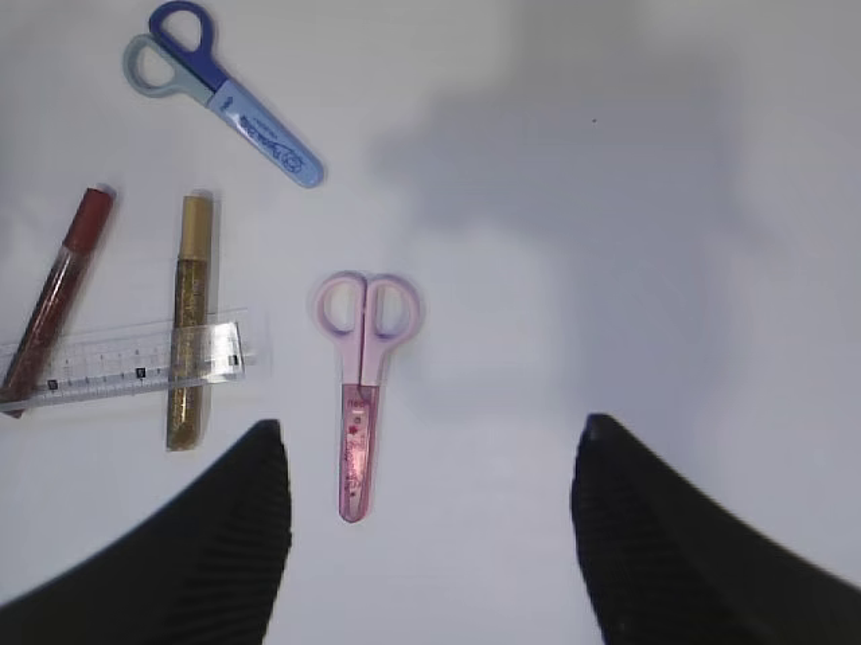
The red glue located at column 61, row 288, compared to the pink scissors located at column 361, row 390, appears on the left side in the image.
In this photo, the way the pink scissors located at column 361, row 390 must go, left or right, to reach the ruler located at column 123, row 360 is left.
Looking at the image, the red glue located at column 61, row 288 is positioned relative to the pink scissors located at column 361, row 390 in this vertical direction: up.
